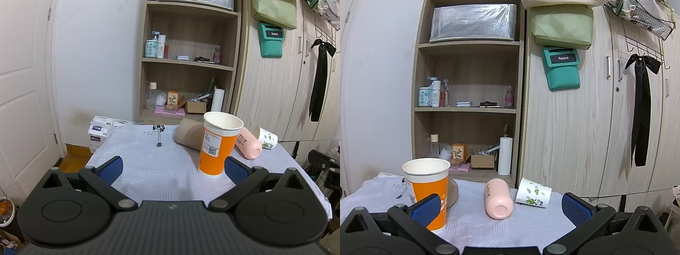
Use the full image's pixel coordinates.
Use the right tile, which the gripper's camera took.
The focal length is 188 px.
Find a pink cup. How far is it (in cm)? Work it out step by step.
Location: (499, 200)
Edge pixels: (484, 199), (512, 198)
Apparent span = √((512 − 484)² + (199 − 198)²) = 28 px
Real span ≈ 6.1 cm
Distance = focal length × real span ÷ apparent span = 188 × 6.1 ÷ 28 = 41.0 cm
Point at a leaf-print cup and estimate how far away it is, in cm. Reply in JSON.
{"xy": [534, 193], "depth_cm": 44.5}
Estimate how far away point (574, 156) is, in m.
0.762
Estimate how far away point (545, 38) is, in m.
0.577
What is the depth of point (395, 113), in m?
1.138
